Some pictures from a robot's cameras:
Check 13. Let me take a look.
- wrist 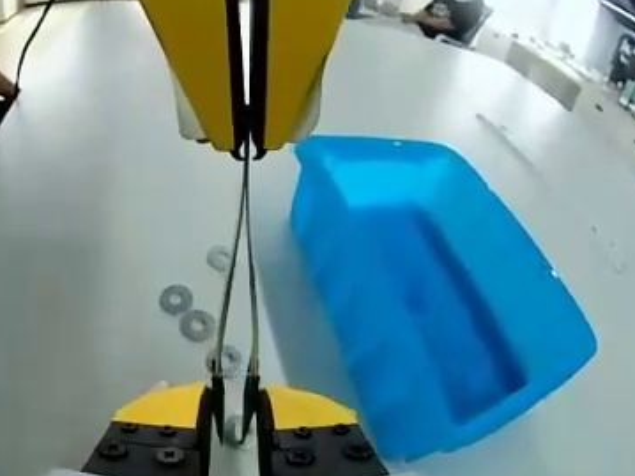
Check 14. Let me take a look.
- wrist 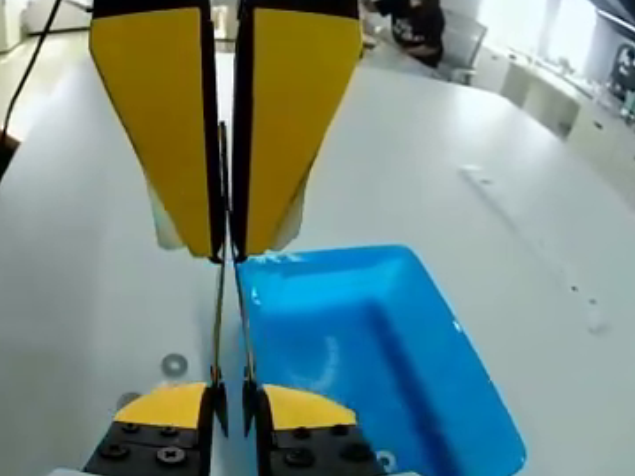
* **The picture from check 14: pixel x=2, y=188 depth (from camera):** 263 mm.
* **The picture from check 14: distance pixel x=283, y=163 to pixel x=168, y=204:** 22 mm.
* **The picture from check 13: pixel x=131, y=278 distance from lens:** 166 mm.
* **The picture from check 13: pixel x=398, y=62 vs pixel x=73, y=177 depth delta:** 374 mm.
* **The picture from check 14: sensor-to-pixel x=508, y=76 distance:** 2586 mm.
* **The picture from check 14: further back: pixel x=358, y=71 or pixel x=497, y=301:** Pixel x=358, y=71.
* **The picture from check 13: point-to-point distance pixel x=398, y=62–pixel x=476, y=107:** 153 mm.
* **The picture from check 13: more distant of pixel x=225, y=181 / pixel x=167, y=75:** Pixel x=167, y=75.
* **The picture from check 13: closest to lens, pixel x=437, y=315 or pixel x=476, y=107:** Pixel x=437, y=315.
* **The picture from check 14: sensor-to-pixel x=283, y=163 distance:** 66 mm.
